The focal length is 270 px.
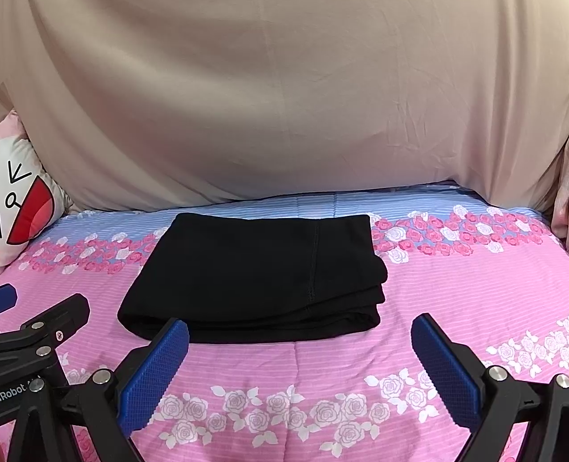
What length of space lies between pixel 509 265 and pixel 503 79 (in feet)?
1.069

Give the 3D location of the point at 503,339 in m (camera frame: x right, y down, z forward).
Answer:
(0.251, 0.124, 0.221)

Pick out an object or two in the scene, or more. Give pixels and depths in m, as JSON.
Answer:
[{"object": "folded black pants", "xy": [254, 275], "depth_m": 0.297}]

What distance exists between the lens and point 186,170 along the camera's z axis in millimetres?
474

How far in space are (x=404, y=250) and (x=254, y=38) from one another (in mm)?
375

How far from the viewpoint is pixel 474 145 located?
403 mm

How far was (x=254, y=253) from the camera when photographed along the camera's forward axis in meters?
0.333

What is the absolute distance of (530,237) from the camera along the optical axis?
1.208ft

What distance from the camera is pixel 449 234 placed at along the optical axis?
408 mm

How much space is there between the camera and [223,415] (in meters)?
0.201

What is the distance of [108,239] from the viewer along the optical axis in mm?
494

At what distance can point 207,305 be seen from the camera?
265mm

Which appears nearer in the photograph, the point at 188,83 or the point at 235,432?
the point at 235,432

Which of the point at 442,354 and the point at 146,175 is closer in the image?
the point at 442,354

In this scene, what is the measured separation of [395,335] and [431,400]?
0.284 ft

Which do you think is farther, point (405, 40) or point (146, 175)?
point (146, 175)

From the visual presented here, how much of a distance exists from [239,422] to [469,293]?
0.312m

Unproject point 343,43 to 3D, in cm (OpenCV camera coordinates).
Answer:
(7.6, -25.5, 30.2)
